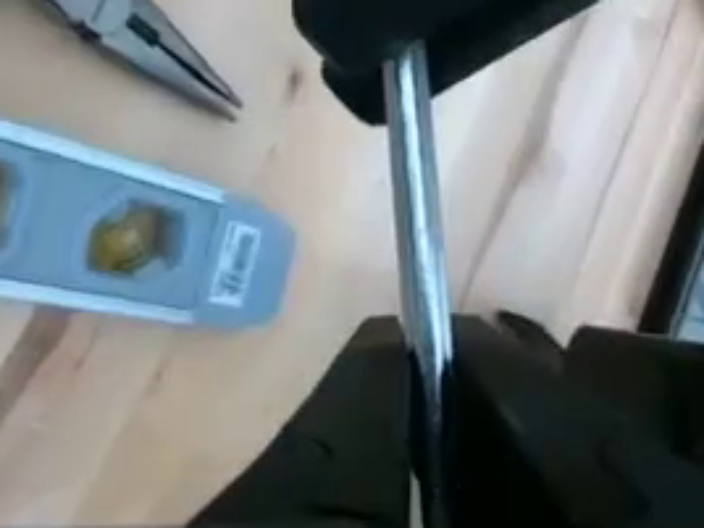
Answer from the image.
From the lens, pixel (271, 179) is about 0.27 meters away.
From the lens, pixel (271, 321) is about 0.29 meters away.
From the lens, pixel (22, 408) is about 0.22 meters away.
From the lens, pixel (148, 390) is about 0.25 meters away.
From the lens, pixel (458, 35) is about 0.10 meters away.
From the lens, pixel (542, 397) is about 0.08 meters away.
